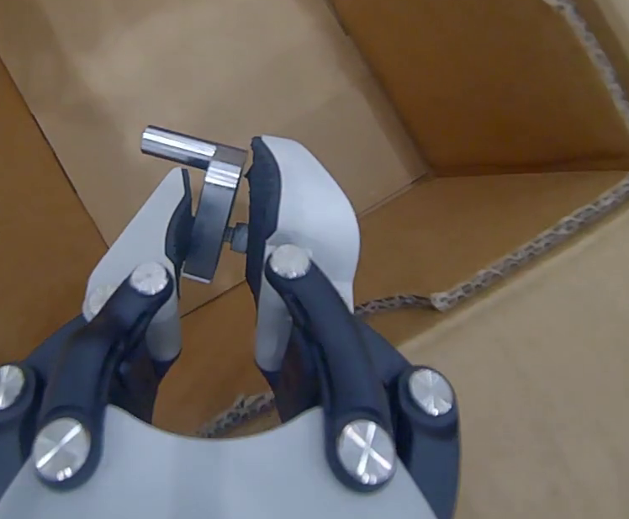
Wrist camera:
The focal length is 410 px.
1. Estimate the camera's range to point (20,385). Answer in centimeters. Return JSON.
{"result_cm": 6.7}
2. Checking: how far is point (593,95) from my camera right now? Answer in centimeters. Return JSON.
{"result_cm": 13.8}
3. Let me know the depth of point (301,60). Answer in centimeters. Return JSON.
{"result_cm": 25.6}
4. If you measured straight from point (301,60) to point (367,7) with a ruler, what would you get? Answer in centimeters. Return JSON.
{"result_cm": 5.6}
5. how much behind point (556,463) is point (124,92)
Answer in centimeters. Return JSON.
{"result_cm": 11.2}
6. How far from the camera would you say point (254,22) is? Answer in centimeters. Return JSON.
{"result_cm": 24.5}
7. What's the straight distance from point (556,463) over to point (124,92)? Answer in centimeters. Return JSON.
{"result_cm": 27.7}
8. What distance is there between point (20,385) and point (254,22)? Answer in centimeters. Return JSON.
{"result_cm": 25.5}
